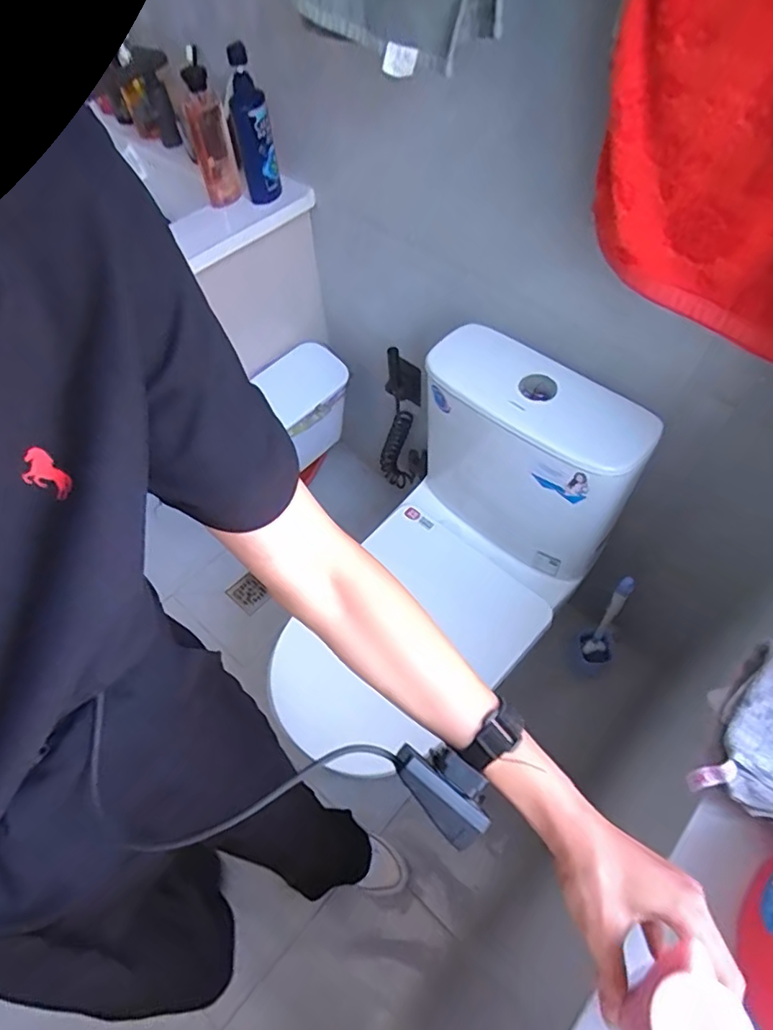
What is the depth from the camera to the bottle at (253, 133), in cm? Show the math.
Edge pixels: (231, 42), (267, 203)
Physical size parallel to the image plane ≈ 29.0 cm
Size in pixels = √((267 - 231)² + (203 - 42)²) = 165 px
Focal length ≈ 570 px
Depth = focal length · physical size / size in pixels = 570 · 29.0 / 165 = 100.2 cm
